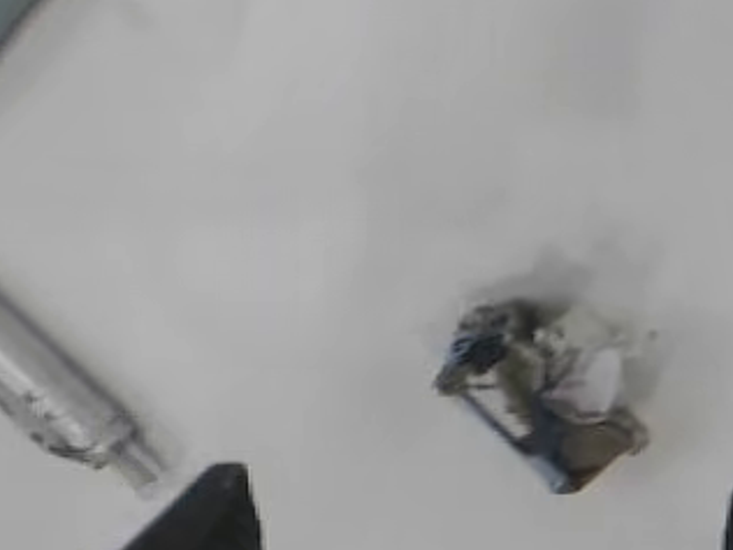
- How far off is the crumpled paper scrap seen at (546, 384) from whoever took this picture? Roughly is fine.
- 8 in
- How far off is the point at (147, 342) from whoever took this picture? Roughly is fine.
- 9 in
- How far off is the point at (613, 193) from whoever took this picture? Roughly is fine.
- 8 in
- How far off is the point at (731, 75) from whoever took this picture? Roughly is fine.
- 8 in
